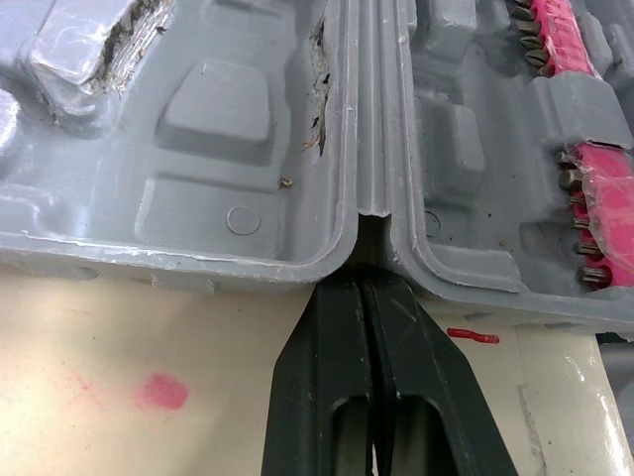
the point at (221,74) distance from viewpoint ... 4.3 inches.
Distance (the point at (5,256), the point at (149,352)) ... 1.4 inches.
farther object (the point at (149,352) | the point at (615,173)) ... The point at (615,173).
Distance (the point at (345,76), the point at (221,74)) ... 1.4 inches.
